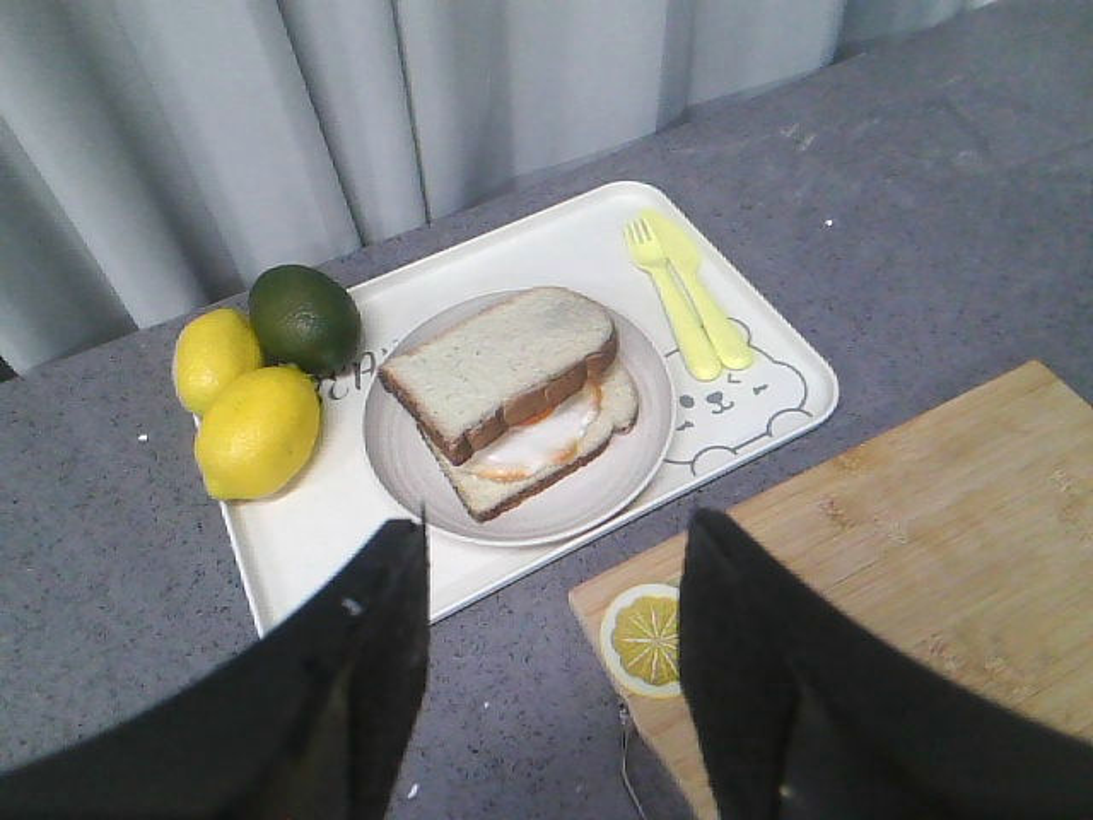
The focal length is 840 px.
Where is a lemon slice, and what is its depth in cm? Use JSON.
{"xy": [639, 631], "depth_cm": 43.4}
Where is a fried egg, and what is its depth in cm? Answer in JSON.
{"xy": [540, 443], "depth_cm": 50.4}
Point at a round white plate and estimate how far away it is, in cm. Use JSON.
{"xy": [605, 486], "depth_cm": 51.0}
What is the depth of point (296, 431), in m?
0.501
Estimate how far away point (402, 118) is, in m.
0.600
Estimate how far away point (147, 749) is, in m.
0.065
